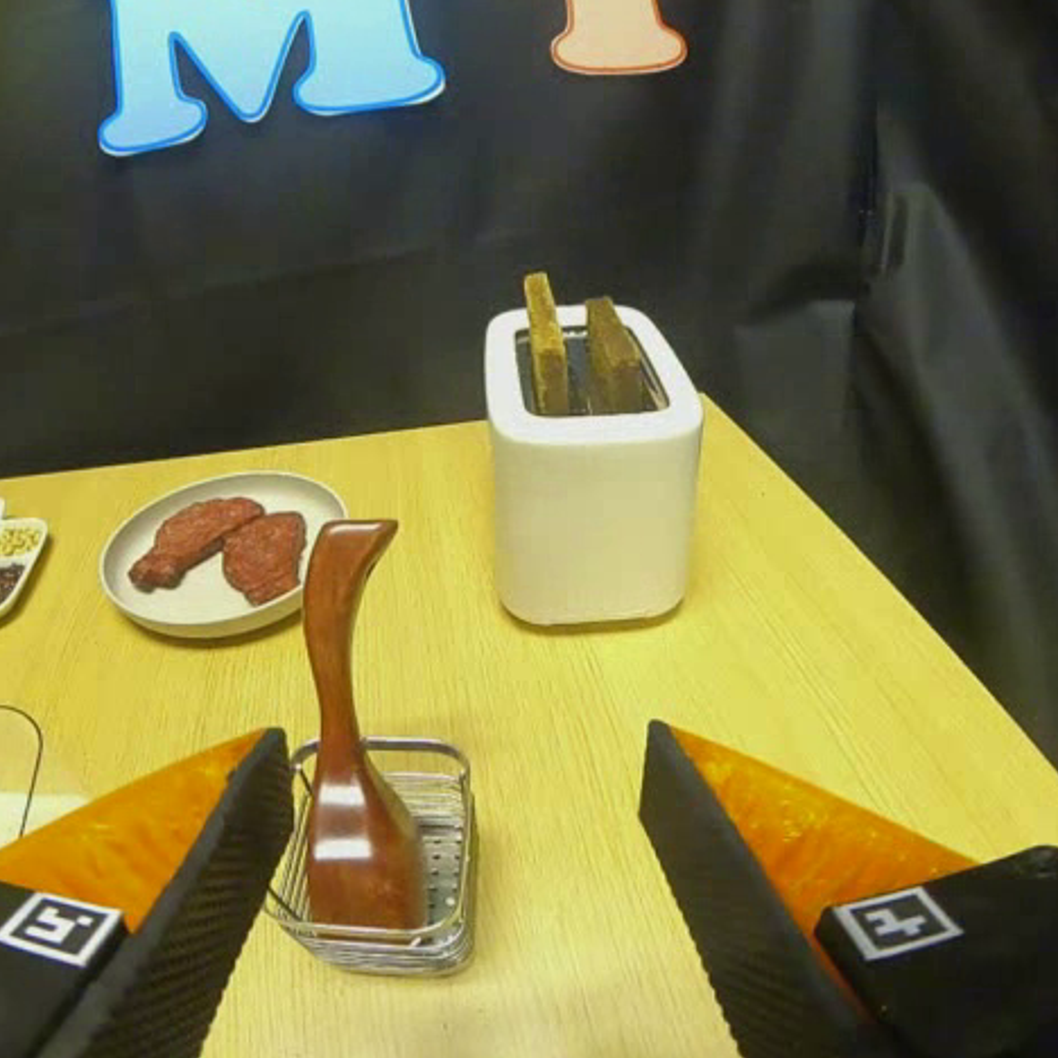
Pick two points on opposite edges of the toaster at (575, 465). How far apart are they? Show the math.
Actual span ≈ 11.3 cm
Edges: (494, 469), (698, 461)
Apparent span = sqrt((698 - 494)^2 + (469 - 461)^2) = 204 px
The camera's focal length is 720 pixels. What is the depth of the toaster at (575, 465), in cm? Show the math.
Depth = focal length * actual span / apparent span = 720 * 11.3 / 204 = 39.9 cm
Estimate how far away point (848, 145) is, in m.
0.71
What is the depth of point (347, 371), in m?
0.76
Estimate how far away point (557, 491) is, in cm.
39.0
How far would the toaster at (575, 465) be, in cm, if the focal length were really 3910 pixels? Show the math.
Depth = focal length * actual span / apparent span = 3910 * 11.3 / 204 = 216.6 cm
